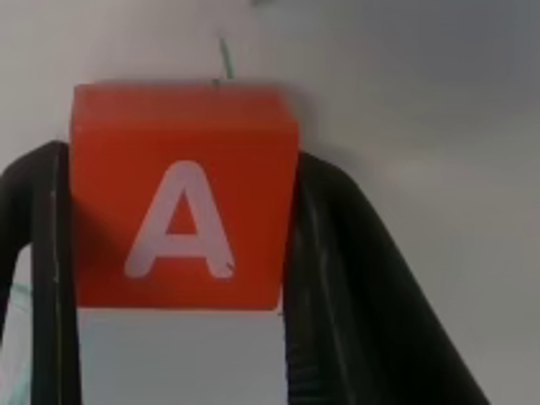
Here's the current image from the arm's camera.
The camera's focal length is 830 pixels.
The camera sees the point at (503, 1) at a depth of 12.5 cm.
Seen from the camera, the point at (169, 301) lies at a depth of 11.8 cm.
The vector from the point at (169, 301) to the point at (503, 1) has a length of 6.3 cm.
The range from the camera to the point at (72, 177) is 10.8 cm.
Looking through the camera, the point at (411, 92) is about 13.0 cm away.
